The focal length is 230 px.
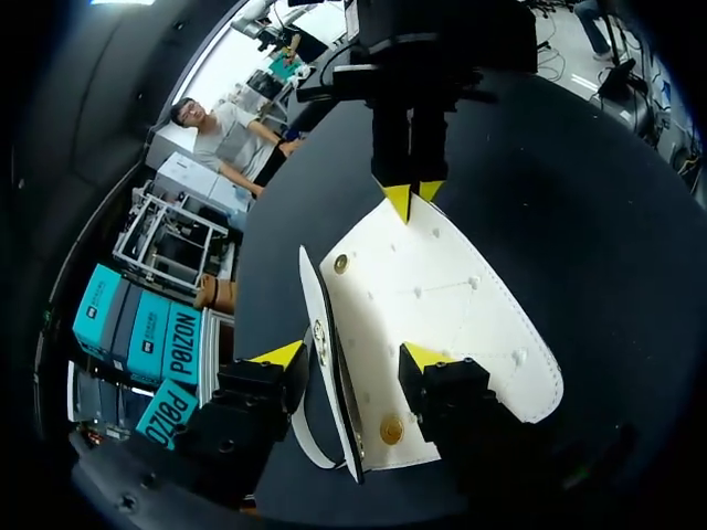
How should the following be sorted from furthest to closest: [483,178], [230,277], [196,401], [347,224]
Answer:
[230,277], [196,401], [347,224], [483,178]

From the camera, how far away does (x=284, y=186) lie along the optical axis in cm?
55.2

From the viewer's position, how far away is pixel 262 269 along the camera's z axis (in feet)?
1.493

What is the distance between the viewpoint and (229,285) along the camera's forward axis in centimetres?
100.4

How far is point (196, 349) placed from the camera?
751 millimetres

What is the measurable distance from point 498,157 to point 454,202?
0.067 meters

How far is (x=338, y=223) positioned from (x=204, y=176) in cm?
474.7

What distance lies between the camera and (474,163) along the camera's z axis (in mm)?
192

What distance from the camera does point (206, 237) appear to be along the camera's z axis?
10.263ft

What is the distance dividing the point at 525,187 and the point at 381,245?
0.447 ft

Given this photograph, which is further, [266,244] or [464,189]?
[266,244]

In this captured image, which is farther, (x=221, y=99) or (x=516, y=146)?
(x=221, y=99)

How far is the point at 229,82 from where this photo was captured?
3.147 m

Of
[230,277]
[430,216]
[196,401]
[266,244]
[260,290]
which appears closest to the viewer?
[430,216]

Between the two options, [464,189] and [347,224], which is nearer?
[464,189]

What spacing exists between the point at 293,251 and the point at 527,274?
0.338 m

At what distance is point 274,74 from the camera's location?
3.249 m

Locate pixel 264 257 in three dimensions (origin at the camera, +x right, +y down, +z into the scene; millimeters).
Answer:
(-187, -12, 471)

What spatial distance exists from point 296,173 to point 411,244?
44.2 centimetres

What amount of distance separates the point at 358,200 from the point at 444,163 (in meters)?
0.165

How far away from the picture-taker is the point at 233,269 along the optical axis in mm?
3364

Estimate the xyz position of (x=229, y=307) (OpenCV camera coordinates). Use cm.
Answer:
(-56.8, 20.3, 95.6)

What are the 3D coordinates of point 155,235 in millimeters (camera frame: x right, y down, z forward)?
(-2870, -399, 2478)
